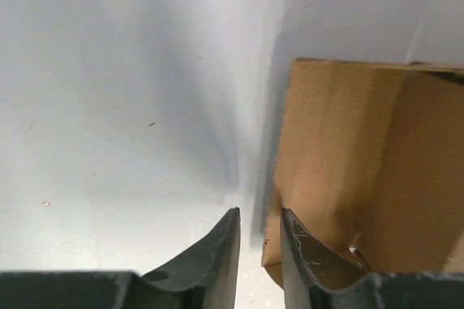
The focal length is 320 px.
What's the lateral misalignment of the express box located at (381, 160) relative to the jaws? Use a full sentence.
Centering the tool tip on the express box located at (381, 160) calls for a sideways translation of 6.3 cm right.
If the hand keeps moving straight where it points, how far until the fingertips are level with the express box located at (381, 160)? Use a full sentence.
Along where the gripper points, the separation between its tips and the express box located at (381, 160) is 2.6 cm.
